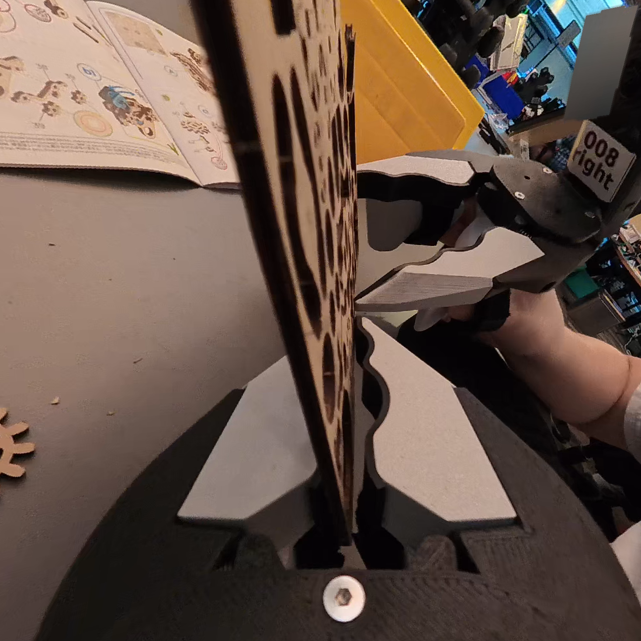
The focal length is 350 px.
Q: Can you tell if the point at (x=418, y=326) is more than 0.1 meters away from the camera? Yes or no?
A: yes
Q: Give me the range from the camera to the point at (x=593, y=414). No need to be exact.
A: 0.35 meters
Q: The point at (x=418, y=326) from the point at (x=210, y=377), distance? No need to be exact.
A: 0.11 meters
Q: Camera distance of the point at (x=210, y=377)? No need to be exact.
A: 0.16 meters
